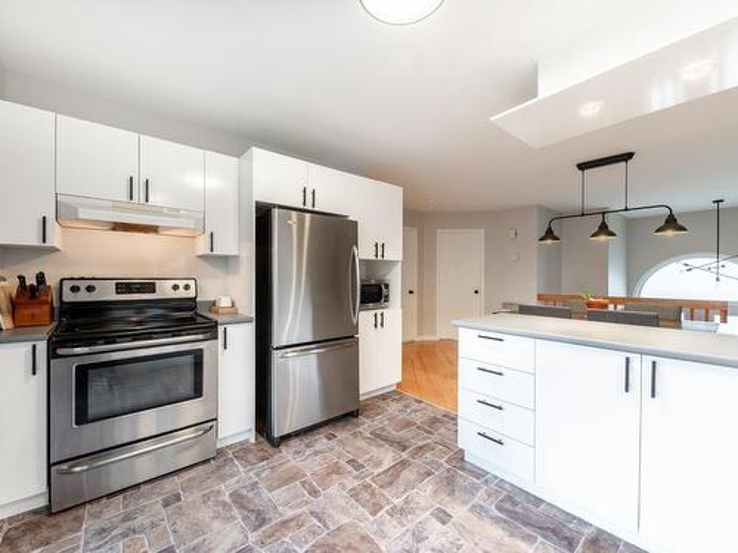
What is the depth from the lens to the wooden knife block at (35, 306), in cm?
188.8
